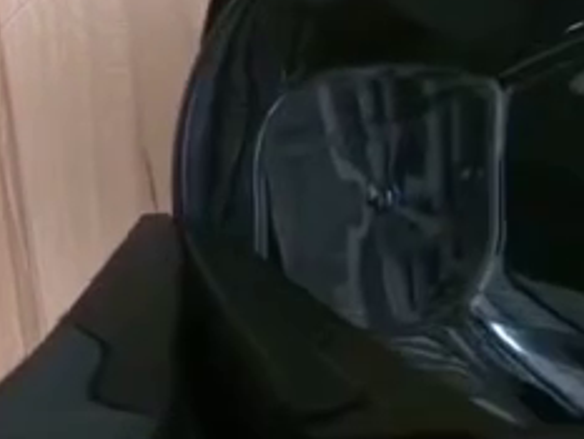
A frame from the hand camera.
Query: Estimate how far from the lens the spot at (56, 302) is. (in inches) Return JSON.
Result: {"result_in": 6.5}
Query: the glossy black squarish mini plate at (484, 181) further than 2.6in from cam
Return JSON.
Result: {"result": true}
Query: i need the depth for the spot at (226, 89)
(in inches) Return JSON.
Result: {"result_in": 4.6}
